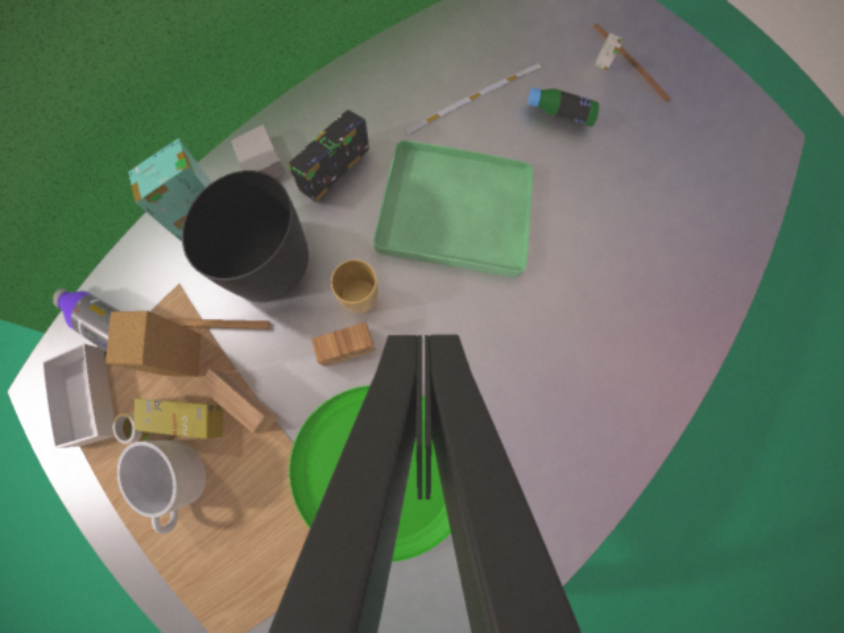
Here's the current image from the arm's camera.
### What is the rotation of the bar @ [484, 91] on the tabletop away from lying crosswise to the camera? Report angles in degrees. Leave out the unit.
38

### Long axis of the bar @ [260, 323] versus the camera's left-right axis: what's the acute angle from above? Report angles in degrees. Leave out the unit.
1

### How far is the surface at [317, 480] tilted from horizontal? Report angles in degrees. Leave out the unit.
1

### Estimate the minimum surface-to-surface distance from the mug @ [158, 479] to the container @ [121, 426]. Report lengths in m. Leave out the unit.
0.020

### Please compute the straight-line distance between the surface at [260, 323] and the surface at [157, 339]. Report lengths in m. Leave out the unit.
0.135

